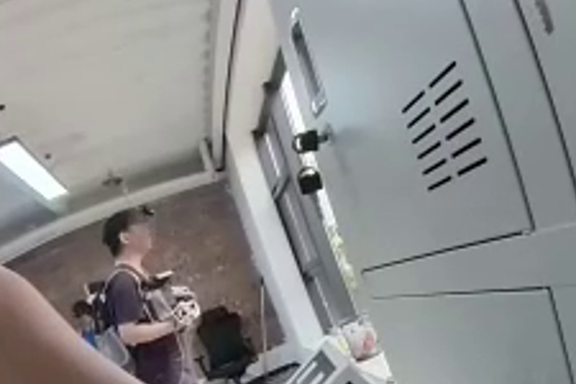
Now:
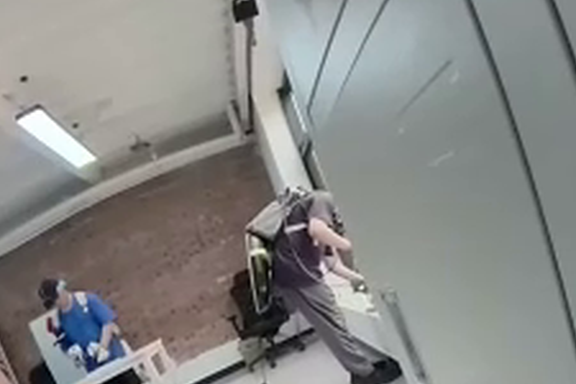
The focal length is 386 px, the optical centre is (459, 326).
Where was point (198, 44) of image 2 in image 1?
[176, 83]
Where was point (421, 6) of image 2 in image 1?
[522, 322]
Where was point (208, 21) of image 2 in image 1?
[189, 61]
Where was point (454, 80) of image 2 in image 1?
[541, 375]
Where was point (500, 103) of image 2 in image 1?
out of view
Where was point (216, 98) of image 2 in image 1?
[189, 135]
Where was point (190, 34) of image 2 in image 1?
[170, 72]
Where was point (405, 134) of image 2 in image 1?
[486, 367]
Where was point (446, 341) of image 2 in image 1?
out of view
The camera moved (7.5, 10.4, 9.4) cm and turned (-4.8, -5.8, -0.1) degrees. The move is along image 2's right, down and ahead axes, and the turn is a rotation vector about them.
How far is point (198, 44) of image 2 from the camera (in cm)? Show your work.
Match in image 1: (176, 83)
Lens distortion: too large to triangulate
Depth ≈ 238.0 cm
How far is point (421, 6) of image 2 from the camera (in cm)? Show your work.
Match in image 1: (522, 322)
Lens distortion: too large to triangulate
Depth ≈ 12.5 cm
